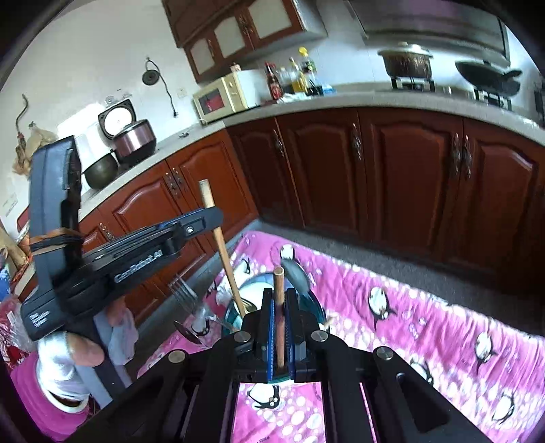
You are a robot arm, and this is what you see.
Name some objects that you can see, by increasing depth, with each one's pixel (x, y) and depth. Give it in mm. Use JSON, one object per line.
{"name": "metal cooking pot", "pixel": [137, 141], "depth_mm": 823}
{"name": "microwave oven", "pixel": [236, 92], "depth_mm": 1090}

